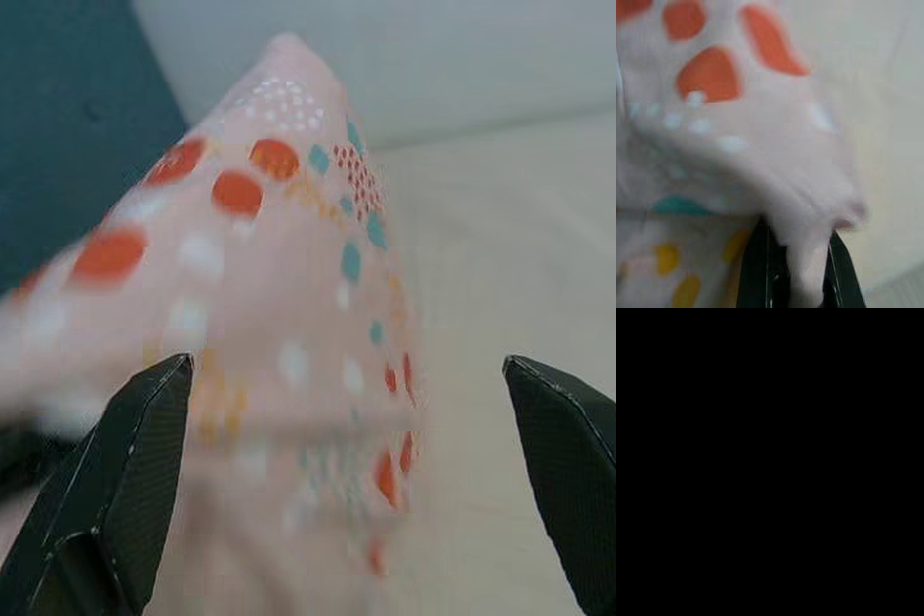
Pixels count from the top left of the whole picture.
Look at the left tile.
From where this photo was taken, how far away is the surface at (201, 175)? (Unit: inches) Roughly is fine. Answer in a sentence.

Along the camera's viewing axis, the surface at (201, 175) is 9 in out.

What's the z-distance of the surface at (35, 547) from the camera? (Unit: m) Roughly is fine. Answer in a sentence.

The estimated depth of the surface at (35, 547) from the camera is 0.06 m.

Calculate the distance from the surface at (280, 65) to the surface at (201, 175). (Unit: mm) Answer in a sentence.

The estimated distance from the surface at (201, 175) to the surface at (280, 65) is 116 mm.

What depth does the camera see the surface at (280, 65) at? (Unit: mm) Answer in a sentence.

The distance between the lens and the surface at (280, 65) is 299 mm.

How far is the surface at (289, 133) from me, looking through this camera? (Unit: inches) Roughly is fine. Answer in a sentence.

The depth of the surface at (289, 133) is 10 in.

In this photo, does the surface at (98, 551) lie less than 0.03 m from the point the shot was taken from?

No.

